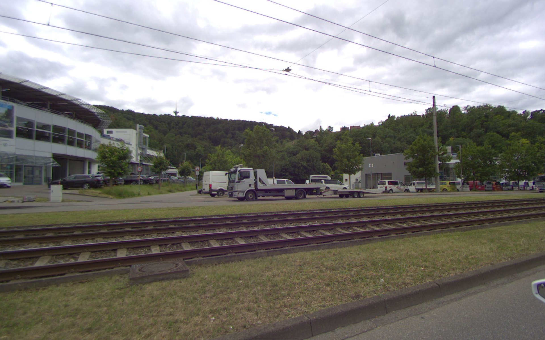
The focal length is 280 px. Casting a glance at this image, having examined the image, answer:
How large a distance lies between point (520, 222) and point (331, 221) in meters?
5.86

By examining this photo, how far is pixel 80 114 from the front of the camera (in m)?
50.4

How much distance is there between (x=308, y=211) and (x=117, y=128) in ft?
233

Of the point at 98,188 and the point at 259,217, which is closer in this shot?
the point at 259,217

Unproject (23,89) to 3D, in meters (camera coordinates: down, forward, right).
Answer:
(-10.42, 36.72, -32.95)

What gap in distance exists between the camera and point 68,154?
134ft

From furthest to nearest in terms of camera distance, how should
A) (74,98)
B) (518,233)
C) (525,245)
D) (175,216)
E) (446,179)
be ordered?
(446,179) → (74,98) → (175,216) → (518,233) → (525,245)

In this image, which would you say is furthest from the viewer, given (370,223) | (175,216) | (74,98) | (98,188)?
(74,98)

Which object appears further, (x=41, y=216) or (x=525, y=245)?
(x=41, y=216)

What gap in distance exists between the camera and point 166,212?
1088 cm

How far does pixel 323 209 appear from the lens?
40.9 feet

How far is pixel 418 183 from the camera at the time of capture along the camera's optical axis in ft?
143

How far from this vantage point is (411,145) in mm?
39225

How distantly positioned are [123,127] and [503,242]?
76.9 m

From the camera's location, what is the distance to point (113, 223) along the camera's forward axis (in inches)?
345

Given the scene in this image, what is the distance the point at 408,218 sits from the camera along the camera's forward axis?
10283mm

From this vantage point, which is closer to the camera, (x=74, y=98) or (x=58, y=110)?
(x=74, y=98)

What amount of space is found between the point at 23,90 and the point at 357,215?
46.0m

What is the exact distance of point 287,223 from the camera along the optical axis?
912 centimetres

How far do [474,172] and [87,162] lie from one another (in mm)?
63252

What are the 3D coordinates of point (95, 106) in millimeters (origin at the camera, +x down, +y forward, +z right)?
(-10119, 45015, -28872)

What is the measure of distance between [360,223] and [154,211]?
7840 mm

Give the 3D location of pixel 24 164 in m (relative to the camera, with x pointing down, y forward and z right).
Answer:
(-0.86, 34.32, -30.69)
